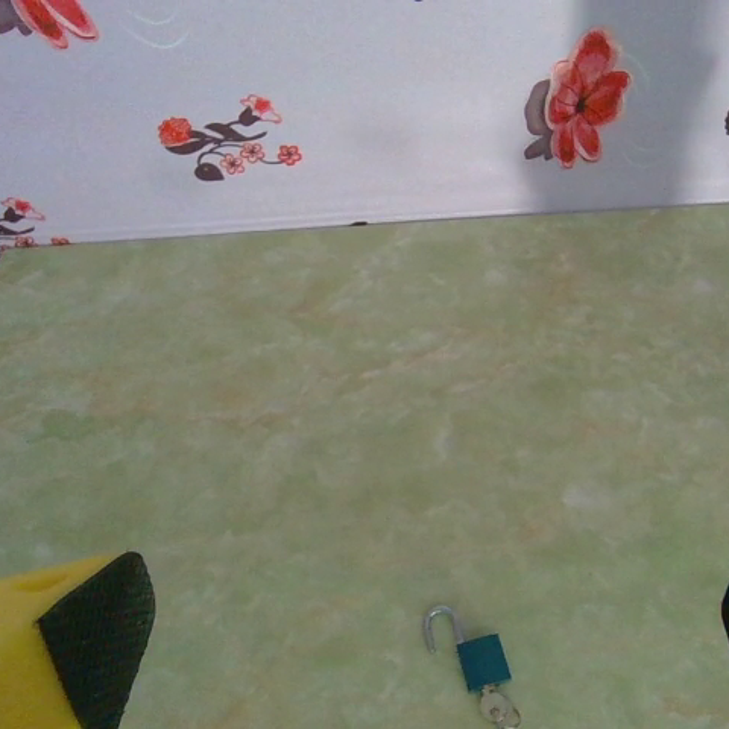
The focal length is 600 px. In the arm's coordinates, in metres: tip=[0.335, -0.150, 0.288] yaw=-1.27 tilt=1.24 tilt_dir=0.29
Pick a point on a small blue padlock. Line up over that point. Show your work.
Small blue padlock: pixel (482, 662)
Where the gripper would land: below the picture
Gap right in the picture: about 0.028 m
Gap up in the picture: about 0.054 m
Picture right, in the arm's axes = (cos(yaw), sin(yaw)) = (cos(-1.27), sin(-1.27)) = (0.296, -0.955)
Picture up, in the arm's axes = (-sin(yaw), cos(yaw)) = (0.955, 0.296)
Move = gap right * picture right + gap up * picture up = 0.028 * (0.296, -0.955) + 0.054 * (0.955, 0.296) = (0.060, -0.011) m
Target = tip + move = (0.335, -0.150) + (0.060, -0.011) = (0.395, -0.161) m
Length of the move = sqrt(0.060^2 + (-0.011)^2) = 0.061 m
Already lined up (within 0.02 m)? 0.061 >= 0.02, so no
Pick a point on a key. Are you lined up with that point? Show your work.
Key: pixel (500, 706)
Where the gripper would land: below the picture
Gap right in the picture: about 0.038 m
Gap up in the picture: about 0.033 m
Picture right, in the arm's axes = (cos(yaw), sin(yaw)) = (cos(-1.27), sin(-1.27)) = (0.296, -0.955)
Picture up, in the arm's axes = (-sin(yaw), cos(yaw)) = (0.955, 0.296)
Move = gap right * picture right + gap up * picture up = 0.038 * (0.296, -0.955) + 0.033 * (0.955, 0.296) = (0.043, -0.027) m
Target = tip + move = (0.335, -0.150) + (0.043, -0.027) = (0.378, -0.177) m
Length of the move = sqrt(0.043^2 + (-0.027)^2) = 0.051 m
Lined up (within 0.02 m)? 0.051 >= 0.02, so no
